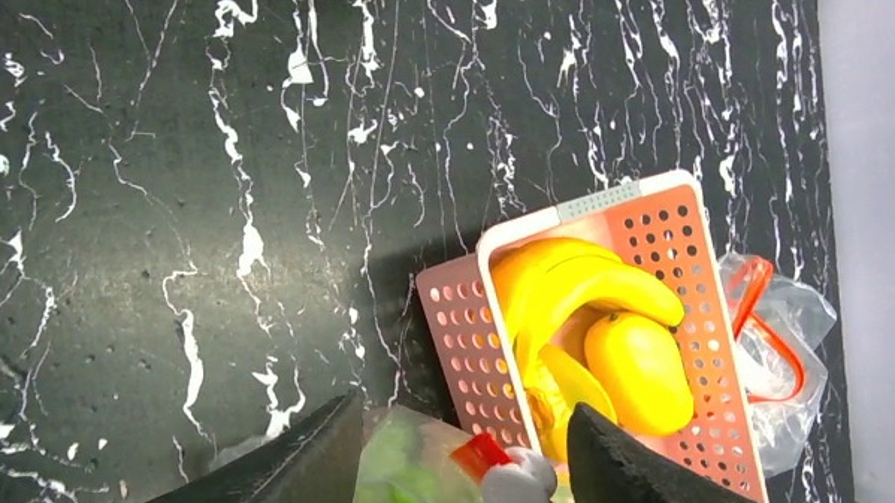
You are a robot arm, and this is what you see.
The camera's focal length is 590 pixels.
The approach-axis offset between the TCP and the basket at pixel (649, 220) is 0.279 m.
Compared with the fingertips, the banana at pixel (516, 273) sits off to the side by 0.030 m to the right.
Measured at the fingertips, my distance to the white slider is 0.034 m.
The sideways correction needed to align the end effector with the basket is 0.140 m to the right.
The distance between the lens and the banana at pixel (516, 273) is 0.355 m.
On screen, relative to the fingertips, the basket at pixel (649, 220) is higher.
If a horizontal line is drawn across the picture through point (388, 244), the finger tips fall below it.
